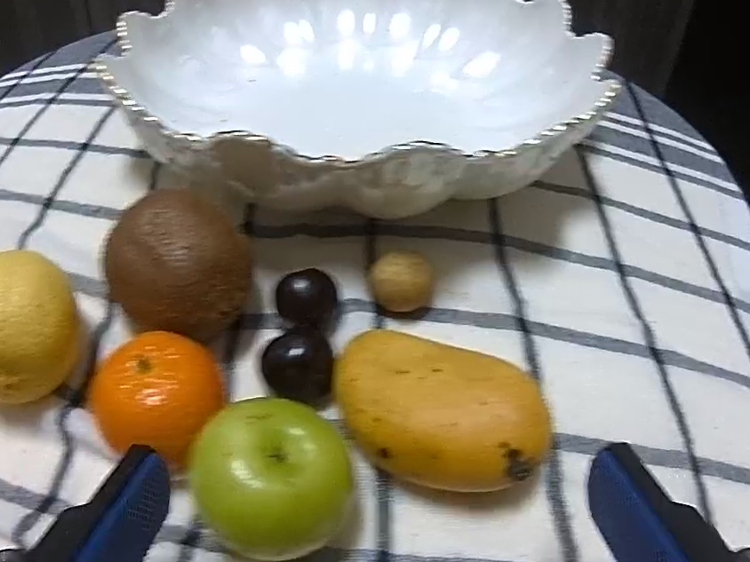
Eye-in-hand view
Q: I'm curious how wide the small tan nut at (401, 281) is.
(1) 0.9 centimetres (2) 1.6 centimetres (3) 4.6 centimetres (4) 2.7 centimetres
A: (4)
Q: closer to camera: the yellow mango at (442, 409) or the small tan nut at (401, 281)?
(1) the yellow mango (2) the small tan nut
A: (1)
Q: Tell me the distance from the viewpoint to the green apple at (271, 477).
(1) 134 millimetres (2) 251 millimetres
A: (1)
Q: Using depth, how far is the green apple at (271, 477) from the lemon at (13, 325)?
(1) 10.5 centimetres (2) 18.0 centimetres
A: (1)
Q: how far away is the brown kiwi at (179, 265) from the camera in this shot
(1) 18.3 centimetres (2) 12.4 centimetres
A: (1)
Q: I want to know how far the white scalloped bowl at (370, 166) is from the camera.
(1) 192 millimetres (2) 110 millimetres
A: (1)
